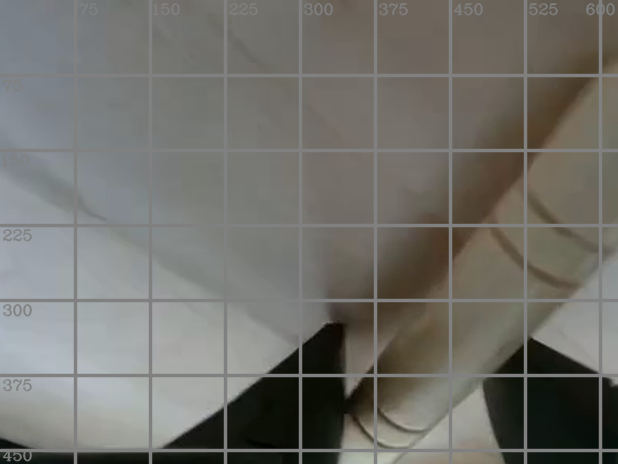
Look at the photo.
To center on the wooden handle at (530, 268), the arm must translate right.
